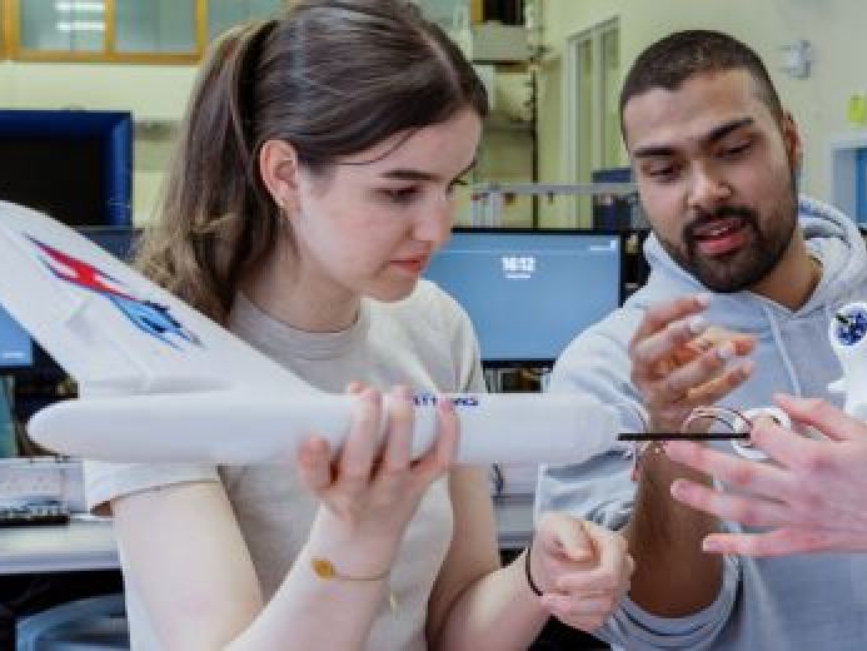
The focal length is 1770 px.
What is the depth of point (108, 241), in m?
3.531
